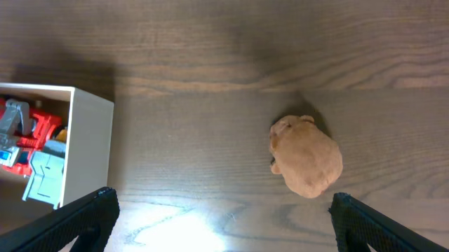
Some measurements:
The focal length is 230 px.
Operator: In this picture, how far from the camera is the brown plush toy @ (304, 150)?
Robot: 0.285 m
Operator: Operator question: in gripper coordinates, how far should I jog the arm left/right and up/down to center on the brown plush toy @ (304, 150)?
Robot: right 0.102 m, down 0.077 m
